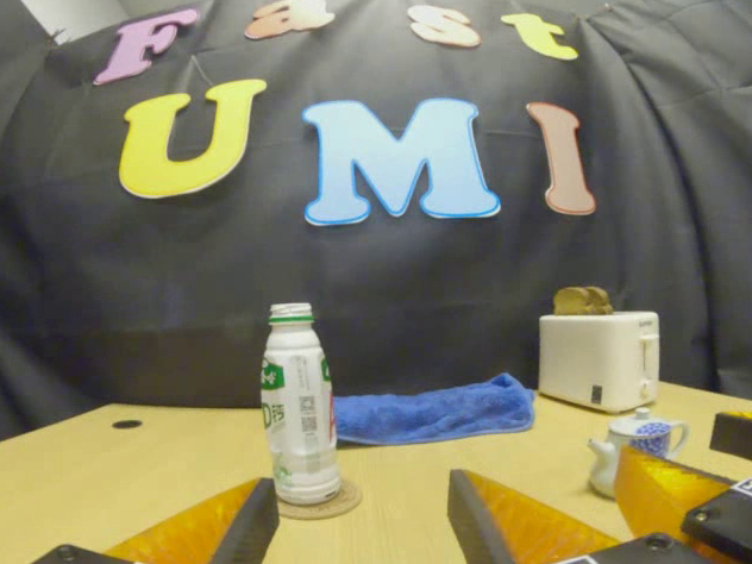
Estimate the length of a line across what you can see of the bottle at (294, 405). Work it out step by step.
True size ~ 6.4 cm
Edge pixels: (262, 409), (332, 401)
Size in pixels = sqrt((332 - 262)**2 + (409 - 401)**2) = 70 px
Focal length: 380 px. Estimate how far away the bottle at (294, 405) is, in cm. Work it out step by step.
Distance from the camera = focal length * true size / size in pixels = 380 * 6.4 / 70 = 34.7 cm
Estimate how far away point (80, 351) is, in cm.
72.2
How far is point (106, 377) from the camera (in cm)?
72.5
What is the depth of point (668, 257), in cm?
71.1
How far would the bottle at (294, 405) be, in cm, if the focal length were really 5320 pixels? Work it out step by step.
Distance from the camera = focal length * true size / size in pixels = 5320 * 6.4 / 70 = 486.4 cm
